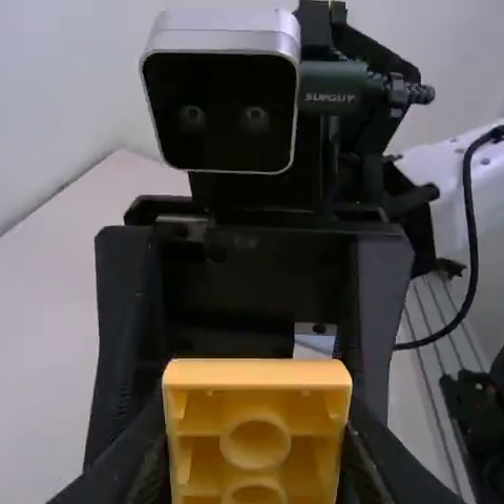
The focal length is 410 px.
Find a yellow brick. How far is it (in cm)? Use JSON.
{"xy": [257, 374], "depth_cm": 6.8}
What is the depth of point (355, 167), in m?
0.220
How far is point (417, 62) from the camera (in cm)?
77.1
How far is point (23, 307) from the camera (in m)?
0.513
